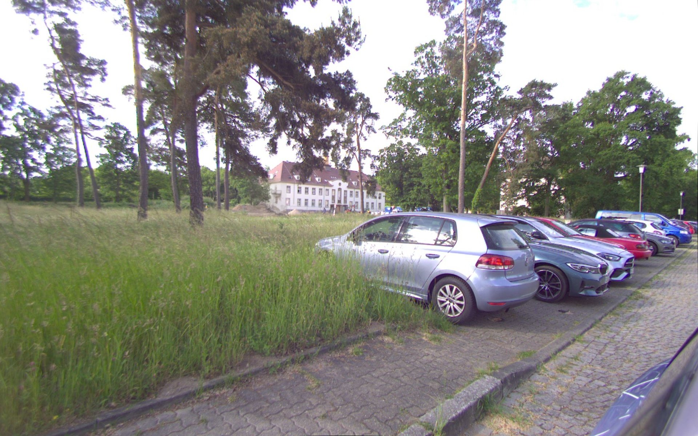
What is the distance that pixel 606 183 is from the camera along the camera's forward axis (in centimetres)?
6389

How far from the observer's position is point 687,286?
8.14 m

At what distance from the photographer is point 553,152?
60044 mm

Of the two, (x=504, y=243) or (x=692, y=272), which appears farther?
(x=692, y=272)

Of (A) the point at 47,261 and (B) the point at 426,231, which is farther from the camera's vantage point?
(B) the point at 426,231

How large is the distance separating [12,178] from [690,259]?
99848 millimetres

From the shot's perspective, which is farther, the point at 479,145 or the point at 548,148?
the point at 548,148

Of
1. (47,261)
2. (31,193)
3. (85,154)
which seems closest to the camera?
(47,261)

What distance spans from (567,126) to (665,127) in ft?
68.4

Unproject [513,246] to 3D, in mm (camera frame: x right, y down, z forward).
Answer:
(2251, 418, 4807)

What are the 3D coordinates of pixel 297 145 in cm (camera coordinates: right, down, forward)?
(-146, -203, 1113)

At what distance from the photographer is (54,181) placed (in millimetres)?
79609

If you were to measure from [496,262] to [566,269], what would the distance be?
2393 mm

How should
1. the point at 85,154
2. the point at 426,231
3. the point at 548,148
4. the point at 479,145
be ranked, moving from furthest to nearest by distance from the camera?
1. the point at 548,148
2. the point at 479,145
3. the point at 85,154
4. the point at 426,231

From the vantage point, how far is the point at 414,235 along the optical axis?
5563 mm

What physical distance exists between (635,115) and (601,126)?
516 cm

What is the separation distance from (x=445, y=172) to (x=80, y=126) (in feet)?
161

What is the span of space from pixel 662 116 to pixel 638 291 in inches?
2759

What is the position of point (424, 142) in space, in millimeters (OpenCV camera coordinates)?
(11732, -10085, 52742)

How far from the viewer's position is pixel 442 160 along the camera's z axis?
5466 cm

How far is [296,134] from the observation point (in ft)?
34.5

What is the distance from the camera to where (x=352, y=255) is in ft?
15.8

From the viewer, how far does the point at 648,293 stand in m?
7.51
